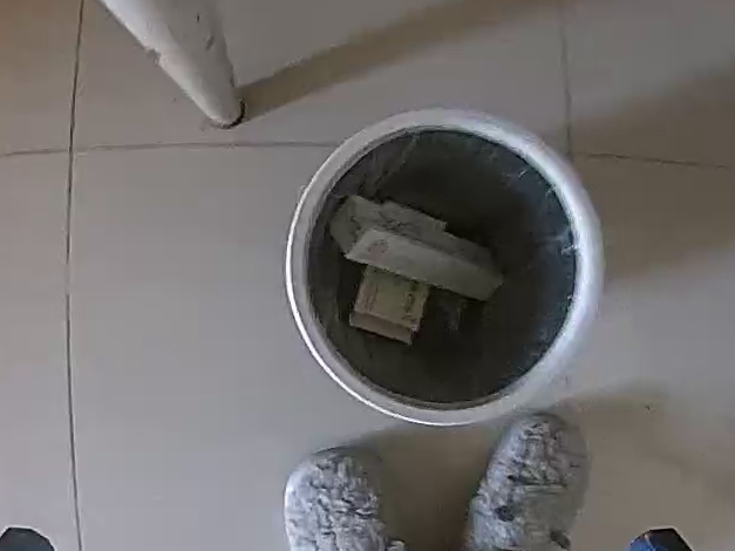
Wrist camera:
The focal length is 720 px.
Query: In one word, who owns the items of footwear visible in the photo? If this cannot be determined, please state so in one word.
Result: Unknown
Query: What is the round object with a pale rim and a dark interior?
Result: It is a trash bin with a dark liner.
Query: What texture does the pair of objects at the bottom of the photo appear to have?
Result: They appear to have a fluffy, tufted texture.
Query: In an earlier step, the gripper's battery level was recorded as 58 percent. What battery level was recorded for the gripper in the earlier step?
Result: The recorded battery level was 58 percent.
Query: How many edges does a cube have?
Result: A cube has twelve edges.
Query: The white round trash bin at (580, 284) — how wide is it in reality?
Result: 245 millimeters
